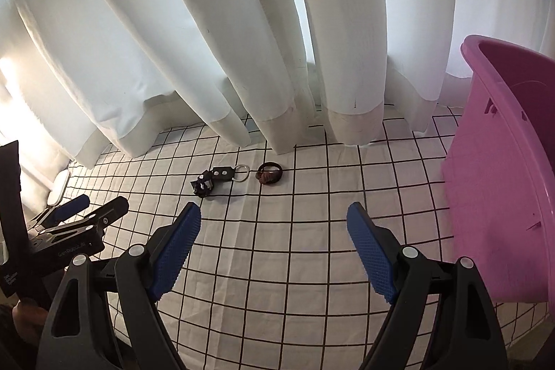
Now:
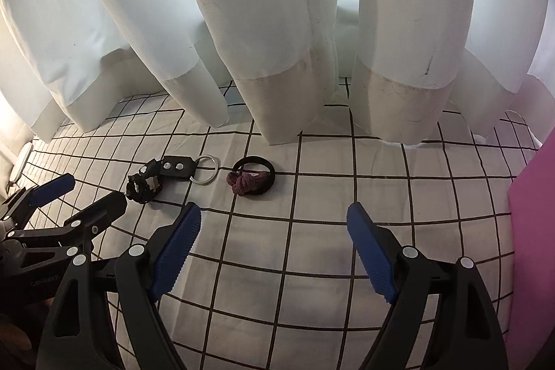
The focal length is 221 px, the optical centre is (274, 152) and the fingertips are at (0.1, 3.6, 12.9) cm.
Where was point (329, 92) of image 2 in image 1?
[311, 118]
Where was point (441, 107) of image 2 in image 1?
[378, 120]
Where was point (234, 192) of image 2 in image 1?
[260, 183]
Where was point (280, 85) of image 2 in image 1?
[280, 122]
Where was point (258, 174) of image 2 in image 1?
[273, 171]
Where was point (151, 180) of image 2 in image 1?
[208, 182]
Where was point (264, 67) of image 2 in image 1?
[270, 113]
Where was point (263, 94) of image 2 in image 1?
[270, 127]
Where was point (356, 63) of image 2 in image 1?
[321, 102]
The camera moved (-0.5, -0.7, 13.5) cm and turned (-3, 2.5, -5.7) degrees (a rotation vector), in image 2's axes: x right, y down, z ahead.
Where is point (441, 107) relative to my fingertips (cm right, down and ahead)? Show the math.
In image 1: (378, 120)
Lens distortion: too large to triangulate
Estimated depth ≈ 13.3 cm
Right of the camera ≈ 13.0 cm
Down from the camera ≈ -3.5 cm
Offset = (right, down, depth) − fingertips = (13.0, -3.5, 13.3) − (0.1, 3.6, 12.9) = (12.9, -7.1, 0.4) cm
Between the fingers? no
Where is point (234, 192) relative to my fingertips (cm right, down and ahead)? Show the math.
In image 1: (260, 183)
Lens distortion: small
Without the rotation = (260, 183) rotated by (3, -2.5, 5.7) degrees = (248, 169)
Shift in y = 169 − 192 = -23 px
Pixels from centre = 169 − 152 = 17 px
Depth = (focal length × move down − pixels from centre × move ahead) ÷ shift = (221 × (-0.7) − 17 × 13.5) ÷ (-23) = (-154.7 − 229.5) ÷ (-23) = -384.2 ÷ (-23) = 16.7 cm
Right of the camera = (x − centre x) × depth ÷ focal length = (234 − 274) × 16.7 ÷ 221 = -3.0 cm
Down from the camera = (y − centre y) × depth ÷ focal length = (192 − 152) × 16.7 ÷ 221 = 3.0 cm
Offset = (right, down, depth) − fingertips = (-3.0, 3.0, 16.7) − (0.1, 3.6, 12.9) = (-3.1, -0.6, 3.8) cm
Between the fingers? no
